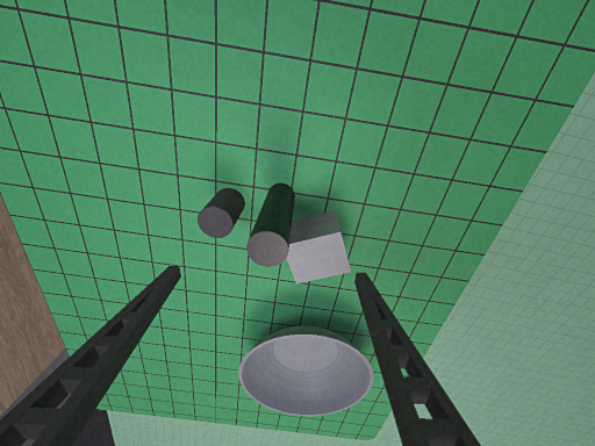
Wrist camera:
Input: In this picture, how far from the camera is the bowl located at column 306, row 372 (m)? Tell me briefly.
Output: Roughly 0.287 m.
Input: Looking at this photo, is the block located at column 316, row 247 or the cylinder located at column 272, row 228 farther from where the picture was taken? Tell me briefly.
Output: Probably the block.
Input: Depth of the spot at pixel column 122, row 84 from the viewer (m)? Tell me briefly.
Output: The depth is 0.162 m.
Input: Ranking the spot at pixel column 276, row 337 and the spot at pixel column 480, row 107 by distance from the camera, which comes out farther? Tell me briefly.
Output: The spot at pixel column 276, row 337, by depth.
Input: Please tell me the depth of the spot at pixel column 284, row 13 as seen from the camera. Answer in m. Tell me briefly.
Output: The camera is 0.143 m from the spot at pixel column 284, row 13.
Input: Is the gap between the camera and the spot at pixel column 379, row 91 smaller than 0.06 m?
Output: no
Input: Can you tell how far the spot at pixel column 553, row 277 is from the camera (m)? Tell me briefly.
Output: I'd estimate 0.221 m.
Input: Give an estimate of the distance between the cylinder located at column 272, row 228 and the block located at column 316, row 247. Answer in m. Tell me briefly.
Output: Just about 0.056 m.
